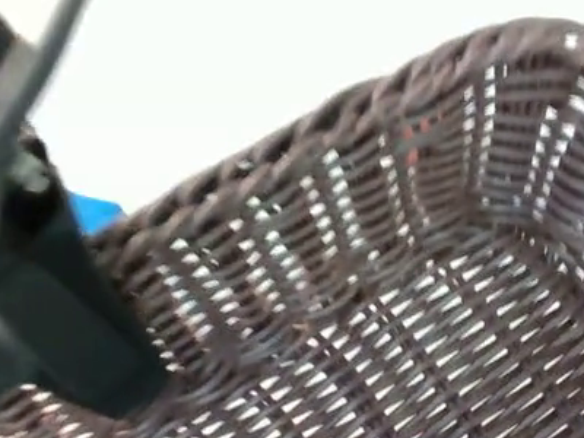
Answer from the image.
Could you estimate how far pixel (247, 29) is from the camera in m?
0.505
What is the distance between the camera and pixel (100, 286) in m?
0.231
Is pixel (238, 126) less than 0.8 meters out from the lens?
yes
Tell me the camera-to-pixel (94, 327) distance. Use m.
0.234
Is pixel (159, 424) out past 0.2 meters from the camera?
yes
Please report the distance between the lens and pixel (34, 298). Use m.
0.213
